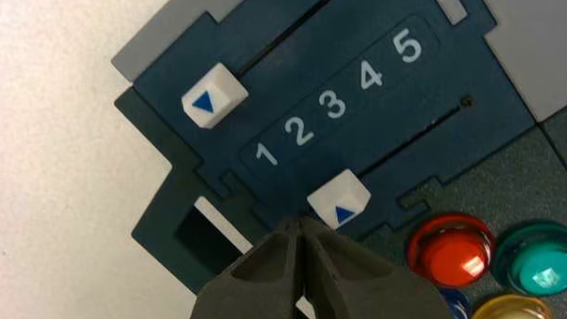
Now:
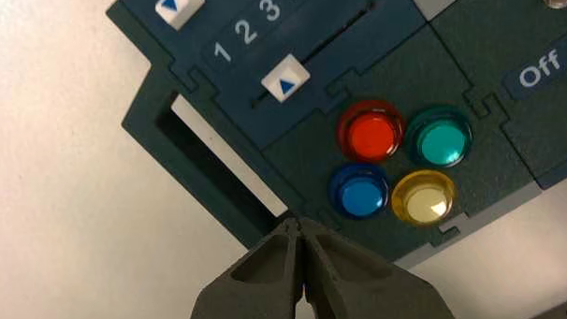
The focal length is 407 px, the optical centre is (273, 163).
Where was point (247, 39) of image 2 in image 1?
[300, 140]
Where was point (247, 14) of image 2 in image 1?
[302, 110]
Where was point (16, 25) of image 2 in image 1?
[0, 85]
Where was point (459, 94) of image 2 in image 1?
out of view
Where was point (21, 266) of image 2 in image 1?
out of view
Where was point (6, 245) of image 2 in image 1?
out of view
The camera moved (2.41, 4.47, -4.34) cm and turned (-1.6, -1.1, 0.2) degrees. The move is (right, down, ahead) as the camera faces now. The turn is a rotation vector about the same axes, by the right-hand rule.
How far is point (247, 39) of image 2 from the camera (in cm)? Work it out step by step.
Match in image 1: (300, 140)
Lens distortion: small
Without the rotation = (300, 140) rotated by (1.6, 1.1, -0.2) degrees = (308, 128)
Shift in y = 128 - 39 = 89 px
Pixels from centre = 128 - 163 = -35 px
Depth = (focal length * move down - pixels from centre * move ahead) / shift = (407 * 4.47 - (-35) * (-4.34)) / 89 = (1819.29 - 151.9) / 89 = 1667.39 / 89 = 18.7 cm
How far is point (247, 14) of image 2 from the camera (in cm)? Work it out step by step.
Match in image 1: (302, 110)
Lens distortion: small
Without the rotation = (302, 110) rotated by (1.6, 1.1, -0.2) degrees = (310, 98)
Shift in y = 98 - 14 = 84 px
Pixels from centre = 98 - 163 = -65 px
Depth = (focal length * move down - pixels from centre * move ahead) / shift = (407 * 4.47 - (-65) * (-4.34)) / 84 = (1819.29 - 282.1) / 84 = 1537.19 / 84 = 18.3 cm
